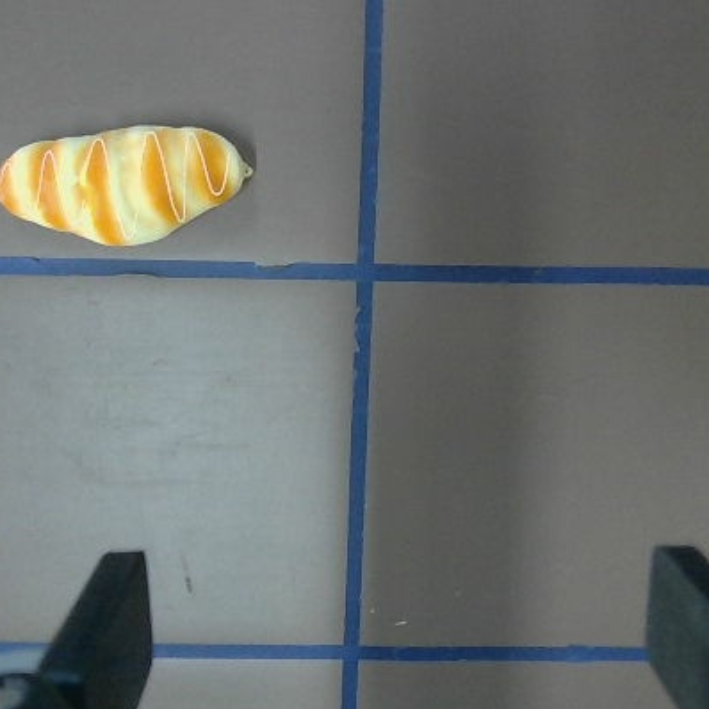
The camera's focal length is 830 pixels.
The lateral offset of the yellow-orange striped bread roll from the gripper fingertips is 134 millimetres left.
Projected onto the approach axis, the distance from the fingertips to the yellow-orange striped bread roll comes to 294 millimetres.
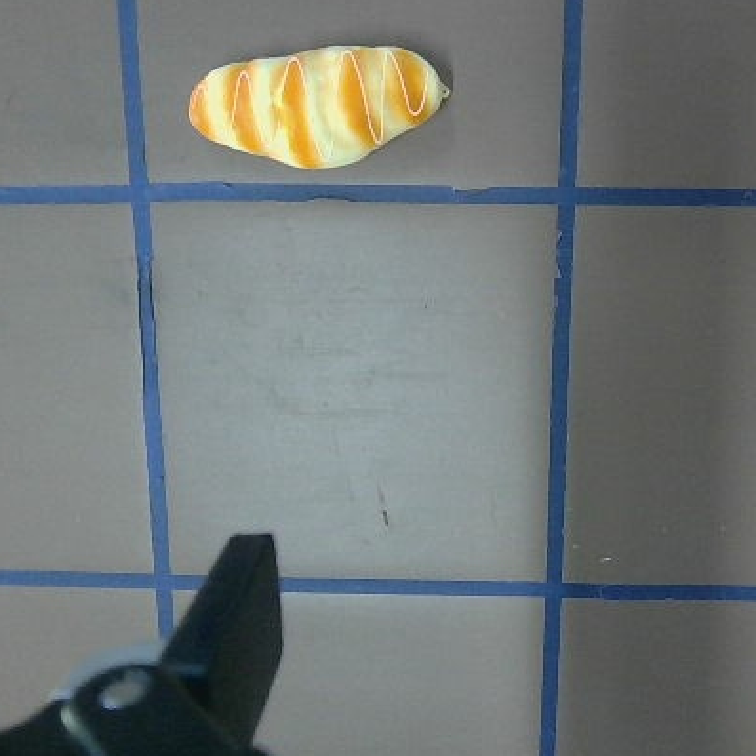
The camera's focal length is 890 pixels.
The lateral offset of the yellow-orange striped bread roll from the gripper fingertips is 106 millimetres left.
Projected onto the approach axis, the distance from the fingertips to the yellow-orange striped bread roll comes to 318 millimetres.
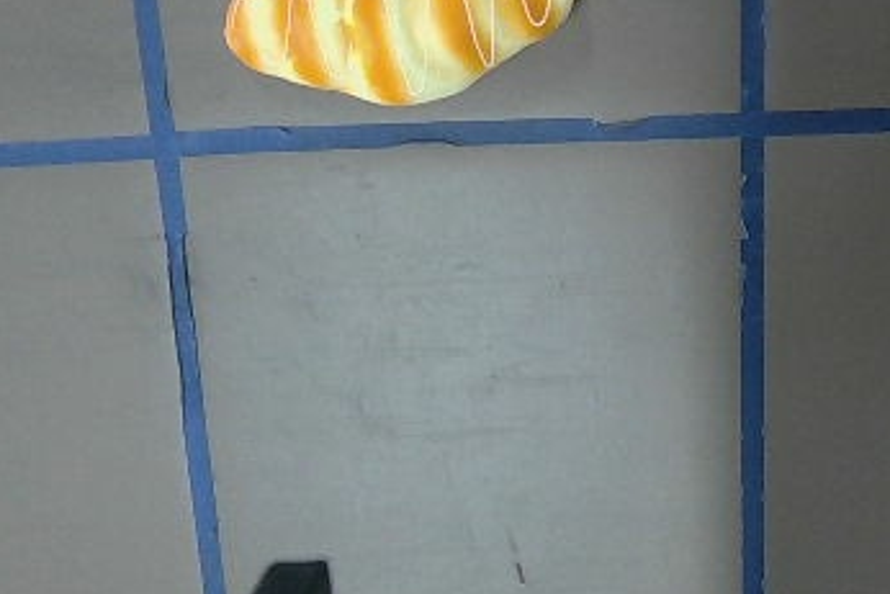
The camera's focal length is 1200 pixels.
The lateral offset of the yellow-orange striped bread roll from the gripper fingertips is 97 millimetres left.
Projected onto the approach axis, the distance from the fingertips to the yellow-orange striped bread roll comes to 303 millimetres.
